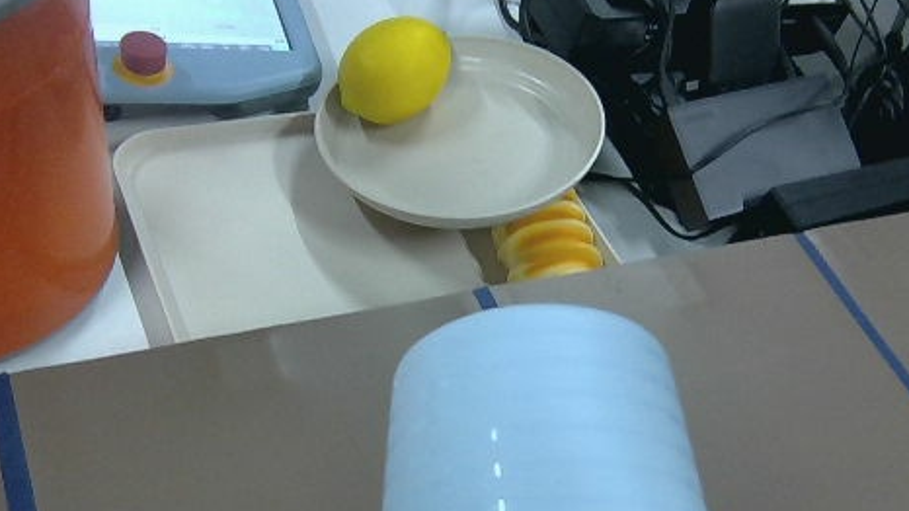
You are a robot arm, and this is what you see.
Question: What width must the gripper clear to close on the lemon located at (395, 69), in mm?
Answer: 71 mm

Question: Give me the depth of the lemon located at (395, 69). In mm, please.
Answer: 613 mm

